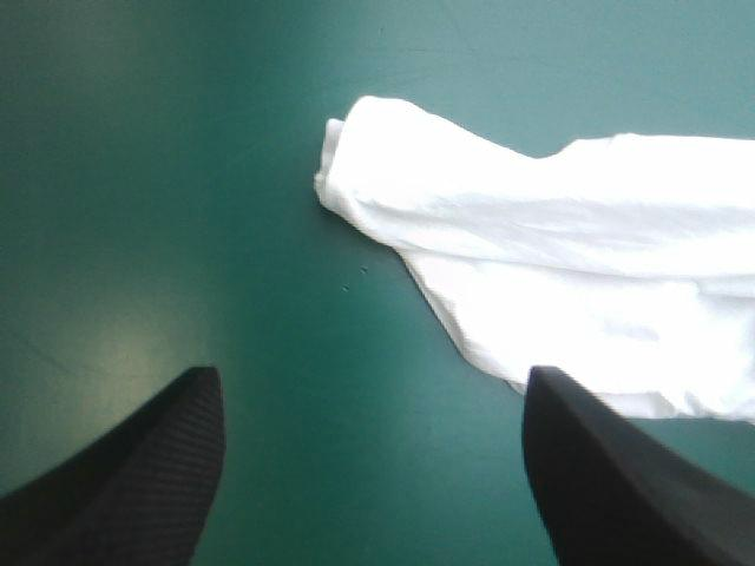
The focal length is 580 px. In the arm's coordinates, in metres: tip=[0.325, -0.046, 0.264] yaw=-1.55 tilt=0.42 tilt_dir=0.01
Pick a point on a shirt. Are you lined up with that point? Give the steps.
Shirt: pixel (568, 224)
Going straight down, the gripper lands at: (375, 333)
Offset right in the picture ≈ 0.093 m
Offset up in the picture ≈ 0.051 m
Picture right, in the arm's axes = (cos(yaw), sin(yaw)) = (cos(-1.55), sin(-1.55)) = (0.021, -1.000)
Picture up, in the arm's axes = (-sin(yaw), cos(yaw)) = (1.000, 0.021)
Move = offset right × picture right + offset up × picture up = 0.093 × (0.021, -1.000) + 0.051 × (1.000, 0.021) = (0.053, -0.092) m
Goal = tip + move = (0.325, -0.046) + (0.053, -0.092) = (0.378, -0.138) m
Length of the move = √(0.053² + (-0.092)²) = 0.106 m
Lined up (within 0.02 m)? 0.106 ≥ 0.02, so no
